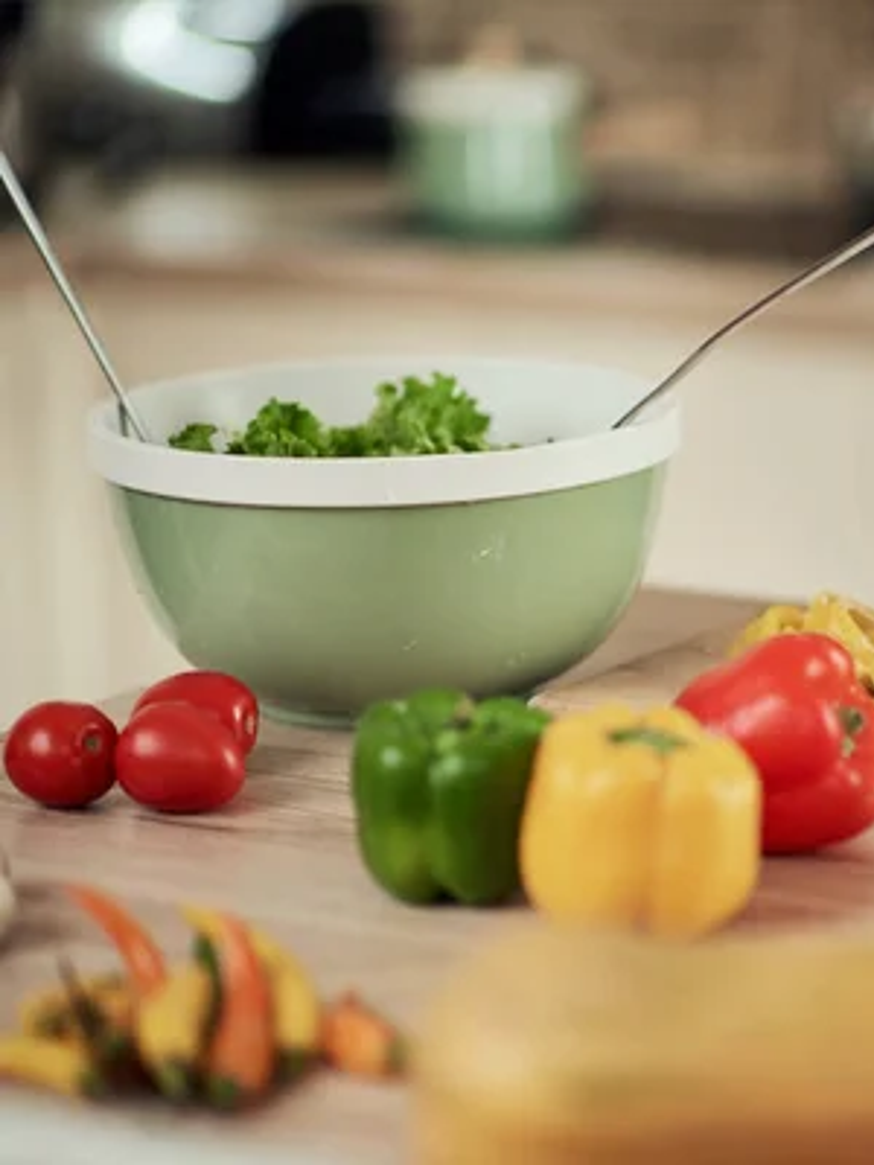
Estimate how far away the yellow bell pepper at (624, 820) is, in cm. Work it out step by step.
Endpoints: (521, 820), (761, 820)
True size ≈ 8.8 cm
Apparent size = 761 − 521 = 240 px
Focal length ≈ 4080 px
Depth = focal length × true size / apparent size = 4080 × 8.8 / 240 = 149.6 cm
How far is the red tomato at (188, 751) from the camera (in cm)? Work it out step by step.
Endpoints: (114, 758), (245, 758)
True size ≈ 5.3 cm
Apparent size = 245 − 114 = 131 px
Depth = focal length × true size / apparent size = 4080 × 5.3 / 131 = 165.1 cm
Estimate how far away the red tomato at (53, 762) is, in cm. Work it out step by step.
Endpoints: (3, 755), (114, 755)
True size ≈ 4.6 cm
Apparent size = 114 − 3 = 111 px
Depth = focal length × true size / apparent size = 4080 × 4.6 / 111 = 169.1 cm
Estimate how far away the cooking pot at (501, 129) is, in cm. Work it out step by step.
Endpoints: (508, 41), (508, 239)
True size ≈ 17.7 cm
Apparent size = 239 − 41 = 198 px
Depth = focal length × true size / apparent size = 4080 × 17.7 / 198 = 364.7 cm
